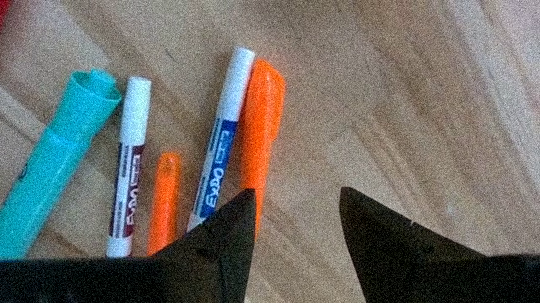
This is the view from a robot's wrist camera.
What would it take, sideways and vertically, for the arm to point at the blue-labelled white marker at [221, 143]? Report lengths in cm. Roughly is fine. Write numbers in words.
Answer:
left: three centimetres / up: two centimetres
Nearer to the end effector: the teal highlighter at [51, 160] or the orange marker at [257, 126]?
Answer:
the orange marker
